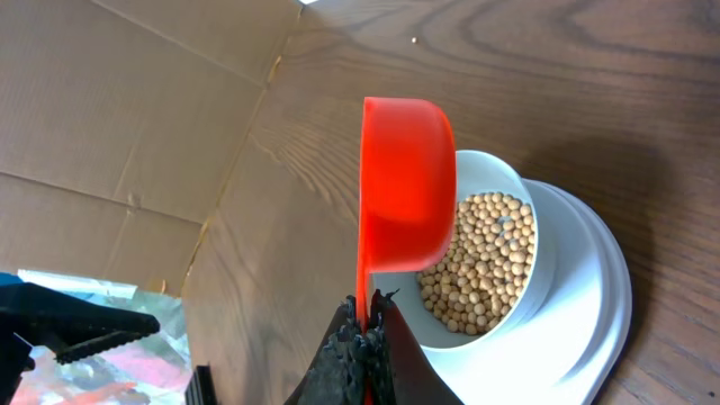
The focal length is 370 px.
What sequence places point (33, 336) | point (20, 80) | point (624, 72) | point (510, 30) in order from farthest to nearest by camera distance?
1. point (20, 80)
2. point (510, 30)
3. point (624, 72)
4. point (33, 336)

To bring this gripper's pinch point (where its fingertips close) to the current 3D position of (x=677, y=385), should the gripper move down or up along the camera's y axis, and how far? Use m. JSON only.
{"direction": "down", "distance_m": 0.058}

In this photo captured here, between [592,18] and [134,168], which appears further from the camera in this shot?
[134,168]

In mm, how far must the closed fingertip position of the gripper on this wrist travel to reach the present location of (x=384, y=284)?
162

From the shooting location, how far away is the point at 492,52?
350 millimetres

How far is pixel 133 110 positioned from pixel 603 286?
891mm

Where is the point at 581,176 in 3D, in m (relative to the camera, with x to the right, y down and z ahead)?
(0.154, -0.017, 0.249)

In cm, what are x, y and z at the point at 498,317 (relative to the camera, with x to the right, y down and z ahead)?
(8.5, 7.0, 21.8)

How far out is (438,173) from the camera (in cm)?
9.7

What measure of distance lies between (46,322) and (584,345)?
0.305 m

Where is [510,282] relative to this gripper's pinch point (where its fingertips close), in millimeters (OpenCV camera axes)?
(92, 15, 123)

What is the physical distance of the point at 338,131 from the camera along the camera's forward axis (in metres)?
0.548

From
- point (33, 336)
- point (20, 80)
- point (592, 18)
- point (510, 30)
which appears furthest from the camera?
point (20, 80)

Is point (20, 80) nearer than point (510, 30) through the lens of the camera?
No

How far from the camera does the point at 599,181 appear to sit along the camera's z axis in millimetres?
239

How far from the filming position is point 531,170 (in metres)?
0.280

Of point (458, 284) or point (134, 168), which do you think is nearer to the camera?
point (458, 284)

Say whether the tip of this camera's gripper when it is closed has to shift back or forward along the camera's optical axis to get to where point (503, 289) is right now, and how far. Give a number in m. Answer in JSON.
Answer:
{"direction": "forward", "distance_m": 0.125}

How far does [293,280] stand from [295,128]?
0.972 feet

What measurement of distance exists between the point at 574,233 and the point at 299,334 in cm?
35.5

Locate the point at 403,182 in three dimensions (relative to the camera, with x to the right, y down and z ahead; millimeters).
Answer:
(12, -5, 95)

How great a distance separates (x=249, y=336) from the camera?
1.874ft

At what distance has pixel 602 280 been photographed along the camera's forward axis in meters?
0.188

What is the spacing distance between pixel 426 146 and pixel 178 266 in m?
0.996

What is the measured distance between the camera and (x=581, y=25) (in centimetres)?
28.4

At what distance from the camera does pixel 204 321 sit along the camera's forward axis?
2.489ft

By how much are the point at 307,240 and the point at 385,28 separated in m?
0.326
